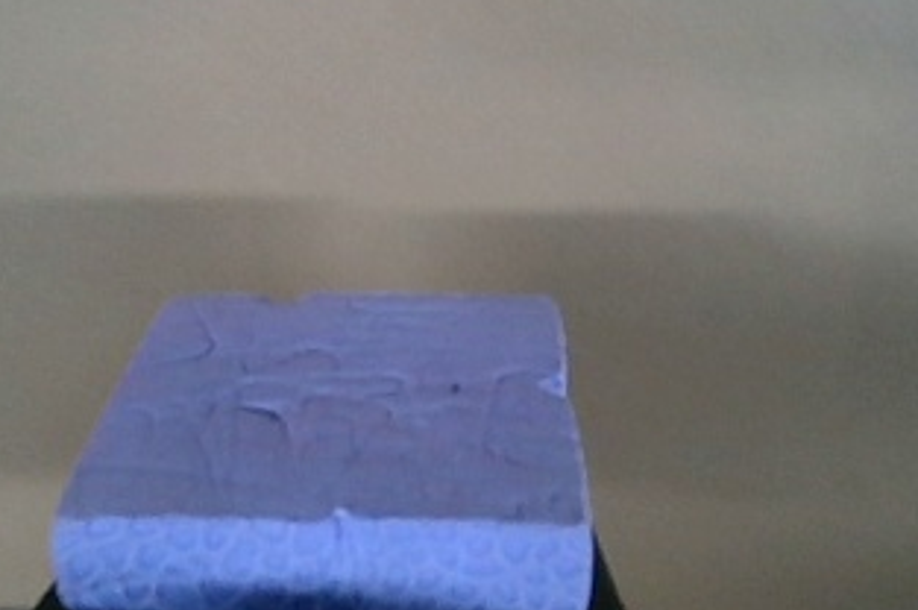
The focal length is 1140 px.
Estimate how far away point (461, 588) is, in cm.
11.5
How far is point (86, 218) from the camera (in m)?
0.25
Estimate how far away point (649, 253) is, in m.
0.26
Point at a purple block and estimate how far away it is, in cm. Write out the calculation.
Pixel: (324, 538)
Opposite edges: (60, 575), (591, 571)
Size in pixels = √((591 − 60)² + (575 − 571)²) = 531 px
True size ≈ 5.5 cm
Distance from the camera = focal length × true size / size in pixels = 1140 × 5.5 / 531 = 11.8 cm
